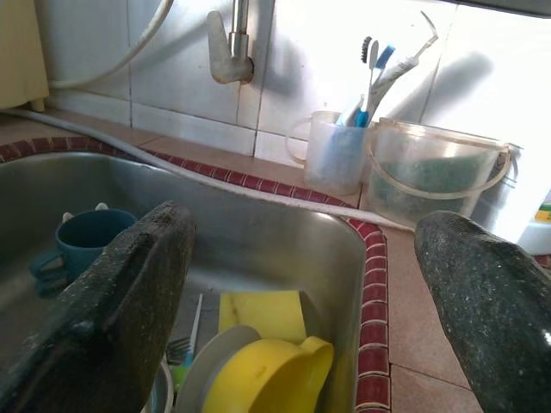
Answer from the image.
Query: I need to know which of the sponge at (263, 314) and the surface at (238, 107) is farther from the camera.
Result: The surface at (238, 107) sits farther back.
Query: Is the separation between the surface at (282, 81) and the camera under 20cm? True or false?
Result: false
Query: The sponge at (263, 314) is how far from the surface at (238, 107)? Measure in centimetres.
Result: I'd say 26.3cm.
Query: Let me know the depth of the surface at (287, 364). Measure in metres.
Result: Its depth is about 0.252m.
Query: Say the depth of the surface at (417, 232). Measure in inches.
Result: Estimated at 4.0in.
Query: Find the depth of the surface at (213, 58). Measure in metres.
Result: Somewhere near 0.361m.
